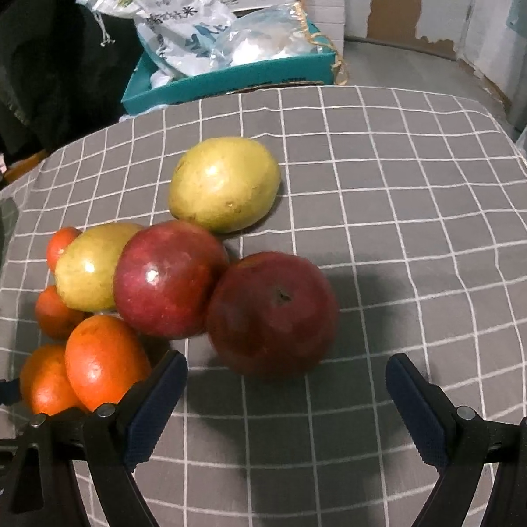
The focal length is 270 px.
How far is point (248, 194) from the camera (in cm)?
16.0
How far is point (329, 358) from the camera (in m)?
0.166
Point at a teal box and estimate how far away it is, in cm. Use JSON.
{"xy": [313, 68], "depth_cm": 31.8}
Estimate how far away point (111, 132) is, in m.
0.227
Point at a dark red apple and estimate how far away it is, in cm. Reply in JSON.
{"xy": [274, 307], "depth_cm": 12.0}
